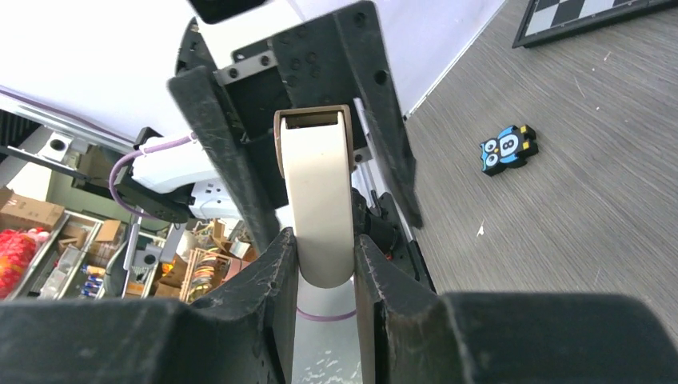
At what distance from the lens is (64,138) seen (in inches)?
25.82

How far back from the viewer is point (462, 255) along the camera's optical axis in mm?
462

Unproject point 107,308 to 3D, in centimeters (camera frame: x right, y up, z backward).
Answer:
(-2.2, -1.1, -3.3)

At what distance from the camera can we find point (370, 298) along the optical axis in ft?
0.269

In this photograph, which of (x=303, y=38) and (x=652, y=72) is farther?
(x=652, y=72)

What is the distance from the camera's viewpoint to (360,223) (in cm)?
51.6

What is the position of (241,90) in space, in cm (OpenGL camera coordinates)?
(-5.4, 6.0, -19.7)

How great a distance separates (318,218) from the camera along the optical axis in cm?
12.4

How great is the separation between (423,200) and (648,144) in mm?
294

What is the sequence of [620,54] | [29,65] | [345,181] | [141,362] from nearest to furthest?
1. [141,362]
2. [345,181]
3. [620,54]
4. [29,65]

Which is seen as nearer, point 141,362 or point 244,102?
point 141,362

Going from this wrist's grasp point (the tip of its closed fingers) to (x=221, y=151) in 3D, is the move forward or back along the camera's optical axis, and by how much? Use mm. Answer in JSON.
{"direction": "forward", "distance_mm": 32}

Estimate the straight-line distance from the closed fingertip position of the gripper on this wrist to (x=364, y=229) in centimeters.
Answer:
38.9

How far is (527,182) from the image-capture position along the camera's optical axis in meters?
0.420

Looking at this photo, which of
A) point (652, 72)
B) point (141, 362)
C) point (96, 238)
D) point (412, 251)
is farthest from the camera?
point (96, 238)

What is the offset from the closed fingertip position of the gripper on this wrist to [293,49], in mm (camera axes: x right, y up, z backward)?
(-20, 99, -40)

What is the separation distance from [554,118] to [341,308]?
18.01 inches

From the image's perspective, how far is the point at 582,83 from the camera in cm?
40.4

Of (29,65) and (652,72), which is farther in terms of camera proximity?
(29,65)

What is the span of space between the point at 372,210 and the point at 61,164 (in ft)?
1.984

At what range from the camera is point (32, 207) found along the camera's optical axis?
8.179ft

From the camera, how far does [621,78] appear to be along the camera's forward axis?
36.8cm

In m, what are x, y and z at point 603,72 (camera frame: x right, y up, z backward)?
(0.304, 0.141, -0.388)

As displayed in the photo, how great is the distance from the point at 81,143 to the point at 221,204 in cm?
39.5

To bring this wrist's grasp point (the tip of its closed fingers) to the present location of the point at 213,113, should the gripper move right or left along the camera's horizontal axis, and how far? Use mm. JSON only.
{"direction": "left", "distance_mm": 61}

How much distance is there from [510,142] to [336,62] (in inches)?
13.07

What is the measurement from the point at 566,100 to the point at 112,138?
0.770 meters
